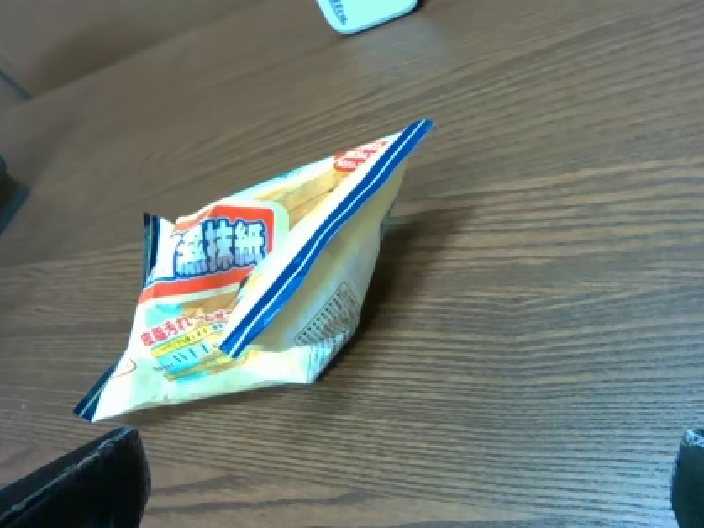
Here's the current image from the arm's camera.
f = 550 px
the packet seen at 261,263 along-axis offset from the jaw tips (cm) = 15
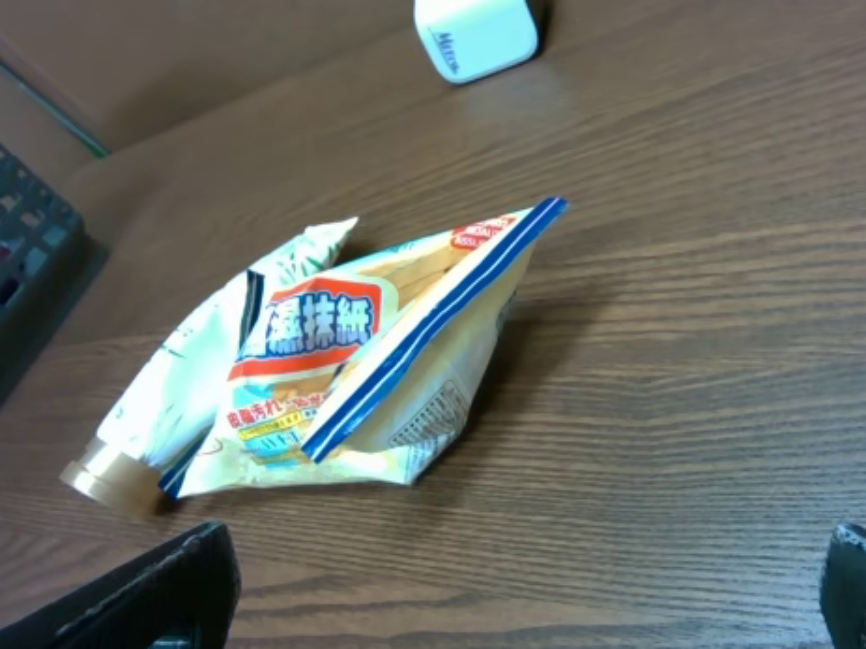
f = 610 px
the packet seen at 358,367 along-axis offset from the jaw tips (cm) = 13
